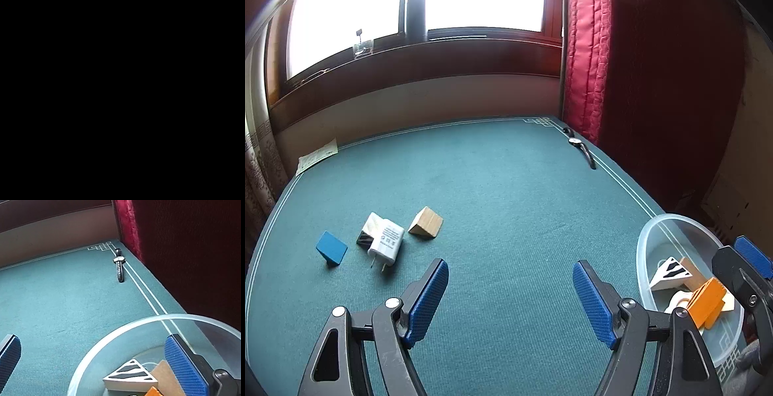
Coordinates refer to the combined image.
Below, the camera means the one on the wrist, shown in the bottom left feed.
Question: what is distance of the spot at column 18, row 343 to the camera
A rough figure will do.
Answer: 4 in

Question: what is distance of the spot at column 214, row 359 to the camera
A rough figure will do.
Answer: 8 in

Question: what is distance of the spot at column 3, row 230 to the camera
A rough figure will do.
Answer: 22 in

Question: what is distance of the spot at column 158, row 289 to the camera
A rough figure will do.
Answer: 14 in

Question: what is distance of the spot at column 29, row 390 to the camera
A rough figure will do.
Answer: 8 in

